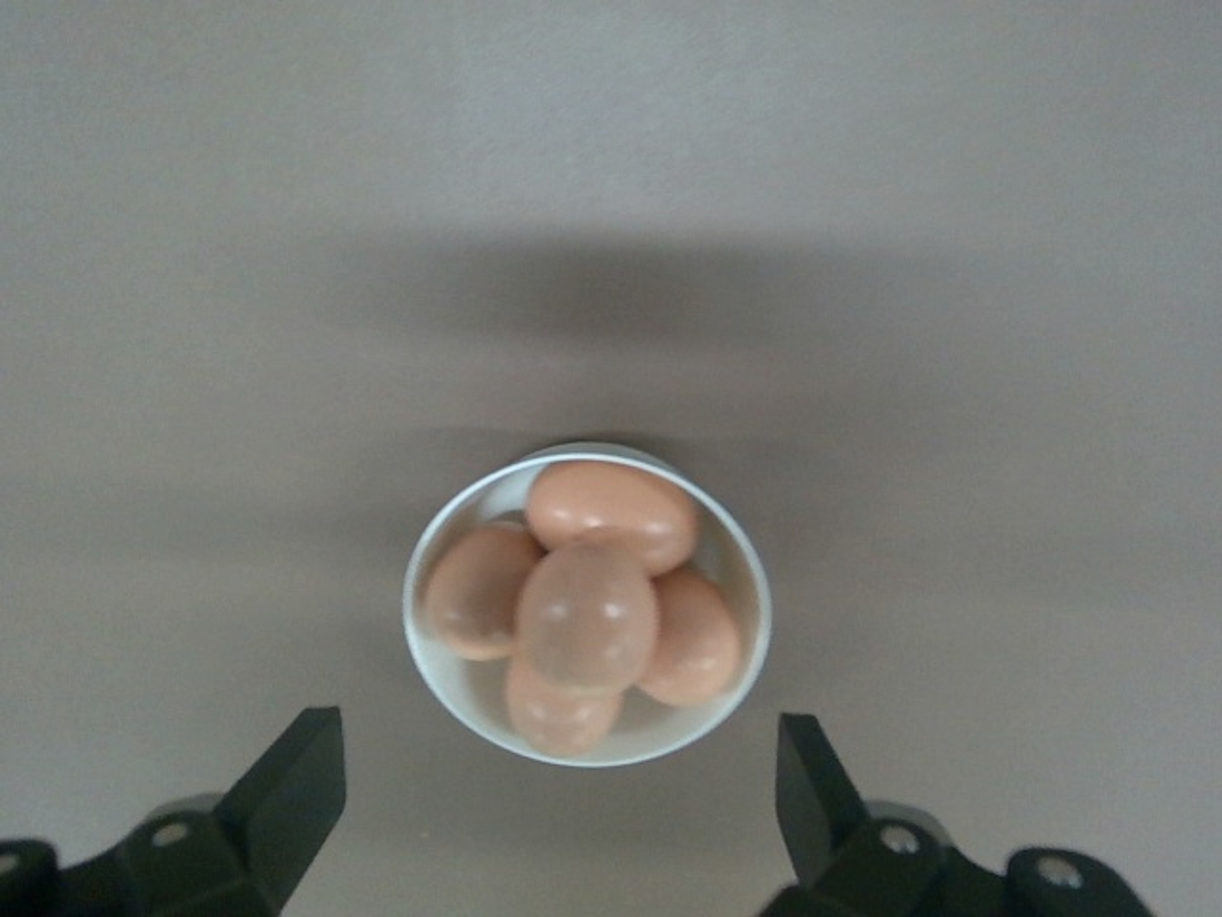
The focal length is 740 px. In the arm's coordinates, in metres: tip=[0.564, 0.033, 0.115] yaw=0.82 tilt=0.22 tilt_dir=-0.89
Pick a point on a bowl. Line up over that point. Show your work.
Bowl: at (587, 604)
Spot straight below the gripper: (581, 612)
Gap right in the picture: about 0.001 m
Gap up in the picture: about 0.001 m
Picture right, in the arm's axes = (cos(yaw), sin(yaw)) = (cos(0.82), sin(0.82)) = (0.682, 0.731)
Picture up, in the arm's axes = (-sin(yaw), cos(yaw)) = (-0.731, 0.682)
Move = gap right * picture right + gap up * picture up = 0.001 * (0.682, 0.731) + 0.001 * (-0.731, 0.682) = (0.000, 0.001) m
Goal = tip + move = (0.564, 0.033) + (0.000, 0.001) = (0.564, 0.034) m
Length of the move = sqrt(0.000^2 + 0.001^2) = 0.001 m
Already lined up (within 0.02 m)? 0.001 < 0.02, so yes
